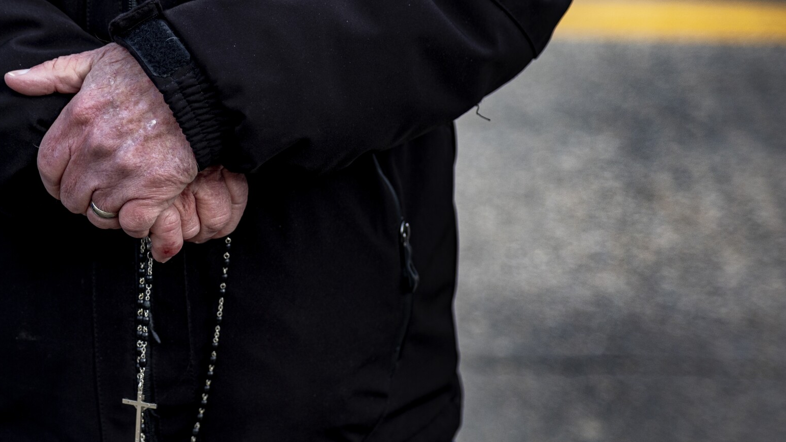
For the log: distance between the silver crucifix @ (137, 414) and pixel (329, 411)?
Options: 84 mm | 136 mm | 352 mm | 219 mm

136 mm

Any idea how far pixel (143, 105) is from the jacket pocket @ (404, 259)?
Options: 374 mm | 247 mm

247 mm

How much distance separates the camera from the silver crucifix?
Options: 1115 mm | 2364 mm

1115 mm

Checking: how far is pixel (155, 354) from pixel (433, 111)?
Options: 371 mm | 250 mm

250 mm

